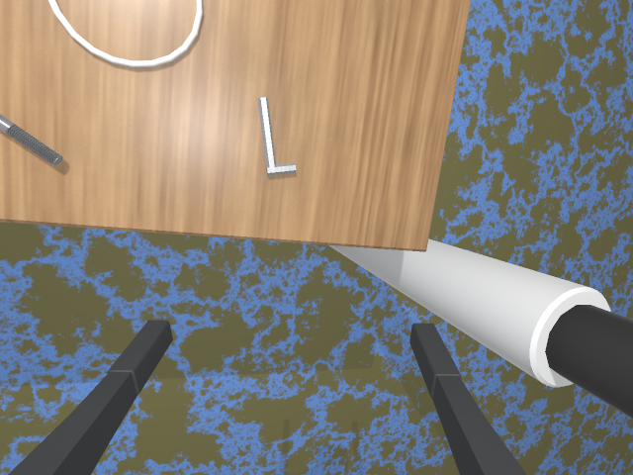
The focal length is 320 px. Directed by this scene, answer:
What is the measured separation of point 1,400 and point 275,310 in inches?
26.19

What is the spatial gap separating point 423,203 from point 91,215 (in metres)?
0.203

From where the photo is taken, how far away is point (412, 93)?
0.209 metres

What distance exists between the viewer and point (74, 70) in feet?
0.517

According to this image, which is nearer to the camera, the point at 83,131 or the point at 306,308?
the point at 83,131

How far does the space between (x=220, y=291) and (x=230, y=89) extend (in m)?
0.741

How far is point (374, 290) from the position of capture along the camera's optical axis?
3.233 ft

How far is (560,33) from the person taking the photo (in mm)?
1007

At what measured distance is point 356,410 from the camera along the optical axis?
1048 mm

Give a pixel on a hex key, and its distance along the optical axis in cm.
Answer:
(269, 143), 18.5 cm

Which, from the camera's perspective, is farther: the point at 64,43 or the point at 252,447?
the point at 252,447

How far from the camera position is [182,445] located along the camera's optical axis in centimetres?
90.2

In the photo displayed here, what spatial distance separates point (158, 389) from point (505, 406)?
123.9 centimetres

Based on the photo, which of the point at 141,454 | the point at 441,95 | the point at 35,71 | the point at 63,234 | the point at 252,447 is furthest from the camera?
the point at 252,447

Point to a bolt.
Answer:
[29, 142]

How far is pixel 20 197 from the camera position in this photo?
161 millimetres

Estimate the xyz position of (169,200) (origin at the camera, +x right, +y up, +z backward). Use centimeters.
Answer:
(-8.2, 2.1, -18.0)

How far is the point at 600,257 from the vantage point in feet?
4.079

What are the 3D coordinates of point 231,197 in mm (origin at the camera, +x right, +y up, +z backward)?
(-50, 24, -189)
